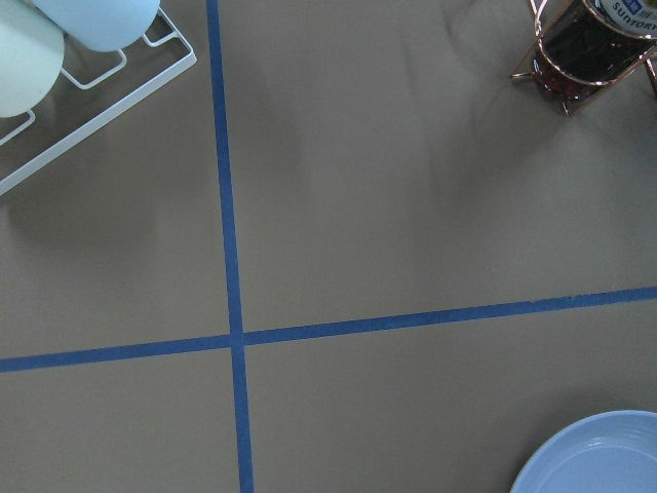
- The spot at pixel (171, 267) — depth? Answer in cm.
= 38
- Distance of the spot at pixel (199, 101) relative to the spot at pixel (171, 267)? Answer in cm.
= 14
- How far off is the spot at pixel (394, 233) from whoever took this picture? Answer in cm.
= 39
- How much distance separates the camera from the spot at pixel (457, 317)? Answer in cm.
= 38
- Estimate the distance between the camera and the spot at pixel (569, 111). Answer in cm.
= 41
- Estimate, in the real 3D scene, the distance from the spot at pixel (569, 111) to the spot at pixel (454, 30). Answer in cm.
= 12
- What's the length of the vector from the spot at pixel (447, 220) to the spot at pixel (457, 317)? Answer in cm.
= 8
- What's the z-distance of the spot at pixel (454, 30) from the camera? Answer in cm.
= 42
